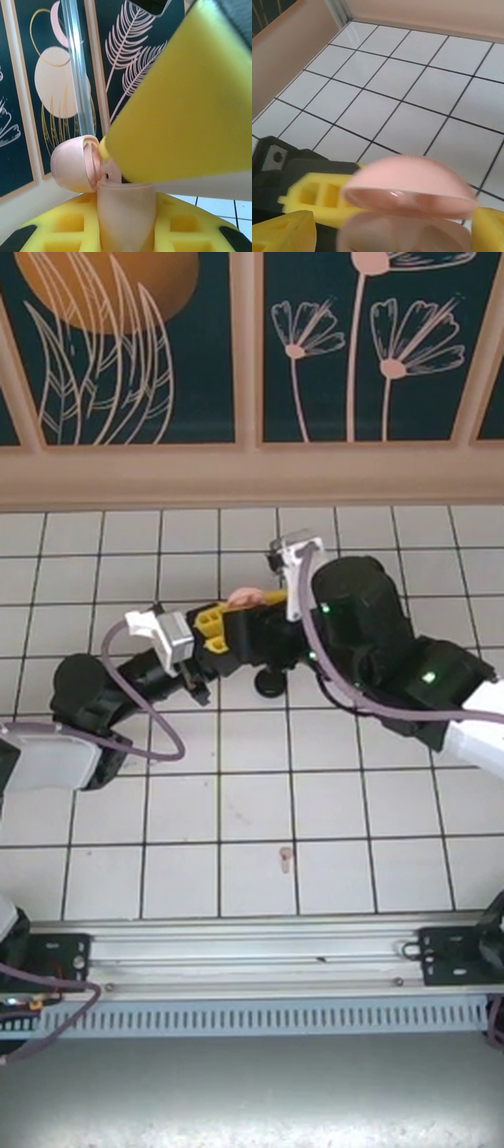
<question>Pick the farther one: the spot at (347, 123) or the pink charging case @ (405, 238).</question>
<answer>The spot at (347, 123)</answer>
<question>Pick the farther one: the spot at (472, 100) or the spot at (297, 144).</question>
<answer>The spot at (297, 144)</answer>
<question>Pick the farther one: the spot at (341, 238) or the spot at (346, 127).</question>
<answer>The spot at (346, 127)</answer>
<question>Pick the farther one: the spot at (268, 144) or the spot at (294, 30).</question>
<answer>The spot at (294, 30)</answer>
<question>Please compute the straight-line distance between the spot at (347, 123) and the pink charging case @ (405, 238).</question>
<answer>46.1 cm</answer>
